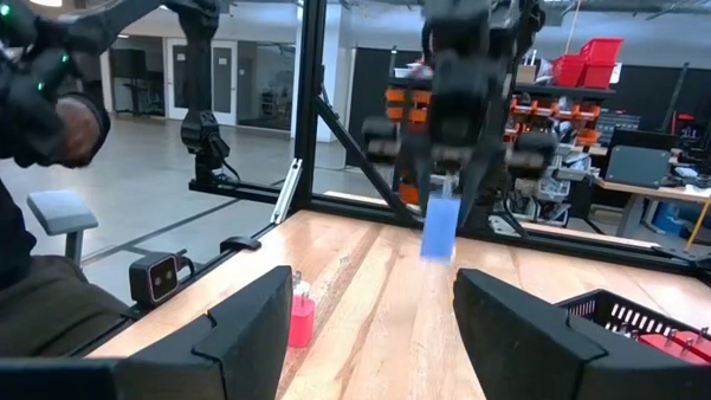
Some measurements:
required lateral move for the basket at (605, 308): right
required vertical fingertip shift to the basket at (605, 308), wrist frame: down: 18.5 centimetres
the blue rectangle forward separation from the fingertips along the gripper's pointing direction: 21.4 centimetres
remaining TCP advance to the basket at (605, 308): 25.7 centimetres
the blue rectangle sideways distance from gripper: right: 8.3 centimetres
